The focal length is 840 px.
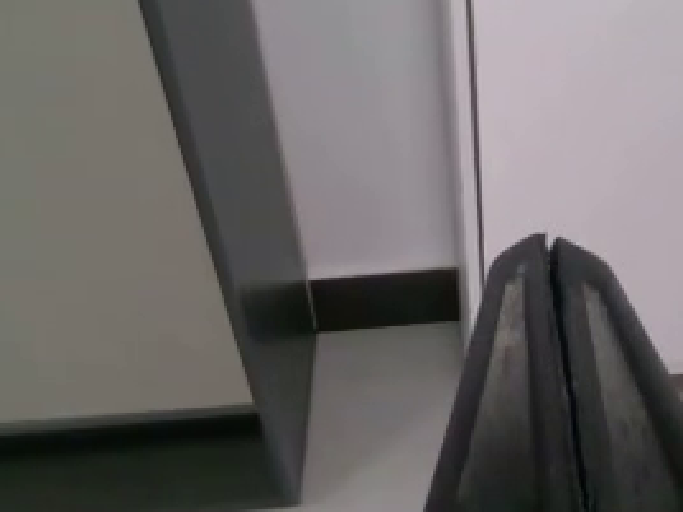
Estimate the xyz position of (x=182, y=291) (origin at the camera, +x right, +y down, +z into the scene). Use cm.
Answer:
(-9.6, 2.3, 53.8)

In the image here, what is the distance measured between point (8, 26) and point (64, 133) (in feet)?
0.19

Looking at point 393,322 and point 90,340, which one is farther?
point 393,322

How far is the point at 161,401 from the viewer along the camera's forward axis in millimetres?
595

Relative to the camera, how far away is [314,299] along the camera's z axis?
2.691 feet

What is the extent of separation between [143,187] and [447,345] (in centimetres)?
39.0

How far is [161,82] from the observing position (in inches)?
18.09

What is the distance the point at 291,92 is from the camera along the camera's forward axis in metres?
0.71

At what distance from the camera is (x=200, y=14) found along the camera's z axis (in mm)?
514

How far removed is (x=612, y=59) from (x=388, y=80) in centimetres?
28.3

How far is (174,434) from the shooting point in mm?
684

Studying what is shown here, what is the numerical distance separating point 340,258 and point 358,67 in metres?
0.19

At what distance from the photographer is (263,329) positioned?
602 millimetres

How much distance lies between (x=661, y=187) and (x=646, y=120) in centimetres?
4.7

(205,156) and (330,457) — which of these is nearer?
(205,156)

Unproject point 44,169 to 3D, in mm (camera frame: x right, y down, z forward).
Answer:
(-160, -47, 491)

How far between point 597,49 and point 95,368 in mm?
378

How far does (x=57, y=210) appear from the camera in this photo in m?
0.51

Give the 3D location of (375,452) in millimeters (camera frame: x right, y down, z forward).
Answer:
(30, 166, 698)

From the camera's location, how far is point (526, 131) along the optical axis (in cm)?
46.6
